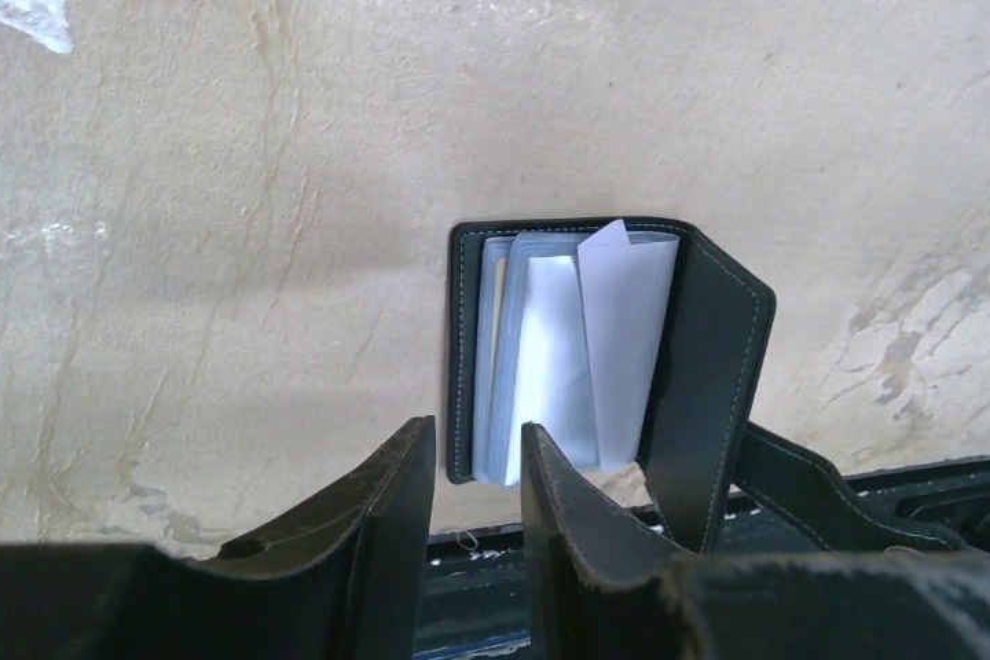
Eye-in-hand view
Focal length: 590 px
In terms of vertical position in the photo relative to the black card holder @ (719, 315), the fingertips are further down.
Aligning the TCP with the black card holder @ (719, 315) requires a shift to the right.
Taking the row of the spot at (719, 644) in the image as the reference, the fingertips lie above it.
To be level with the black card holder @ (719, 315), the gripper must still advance 4.3 centimetres.
